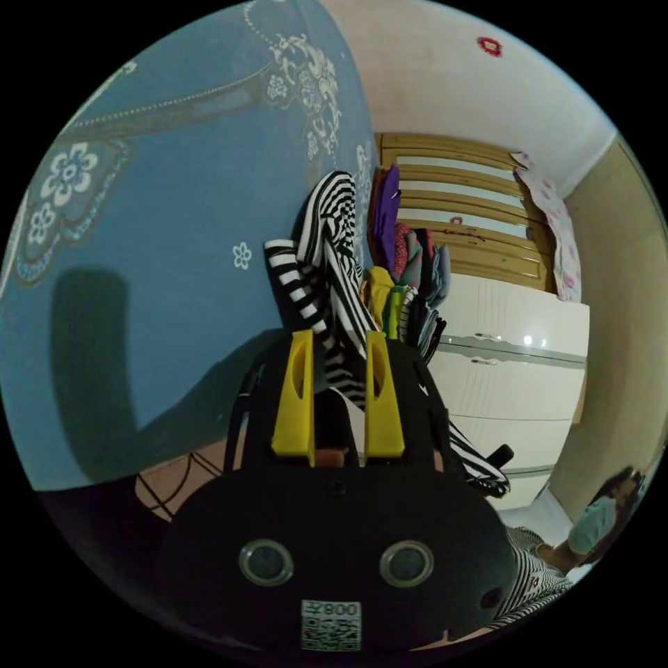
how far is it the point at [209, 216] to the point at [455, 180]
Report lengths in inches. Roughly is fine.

Around 93 inches.

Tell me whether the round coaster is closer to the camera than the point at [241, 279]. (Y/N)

I'd need a view that shows the round coaster, and this one doesn't.

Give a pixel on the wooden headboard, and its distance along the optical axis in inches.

[458, 195], 54 inches

